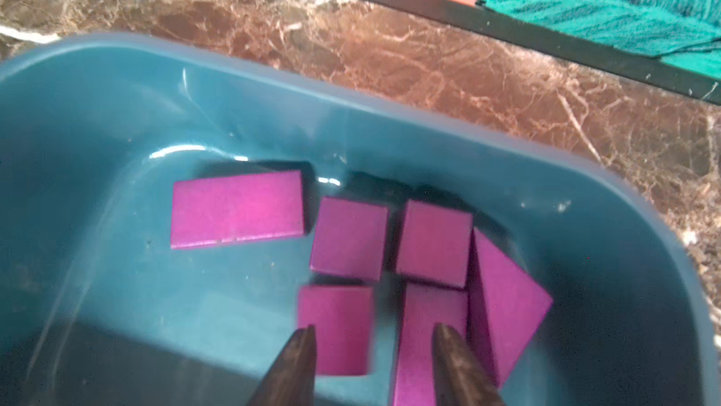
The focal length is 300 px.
[request] how far till the fingertips are even with the bin at (80, 127)
Report lengths in cm.
[reply] 6
[request] Before grasping the bin at (80, 127), what lateral and vertical alignment move is needed in cm?
[reply] 12 to the left / 5 up
